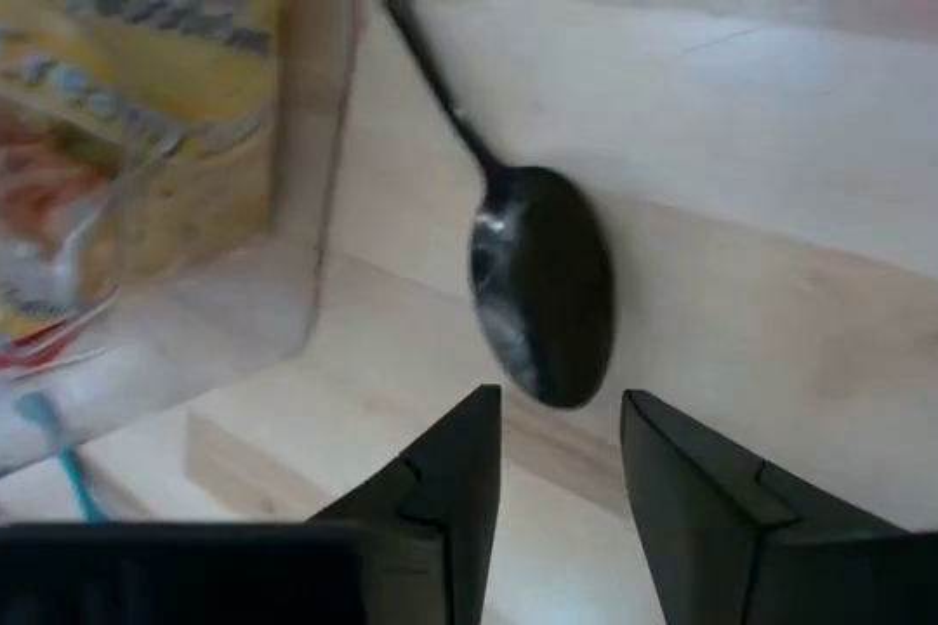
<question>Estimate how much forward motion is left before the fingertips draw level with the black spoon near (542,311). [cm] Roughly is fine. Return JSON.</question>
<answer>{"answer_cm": 3}</answer>
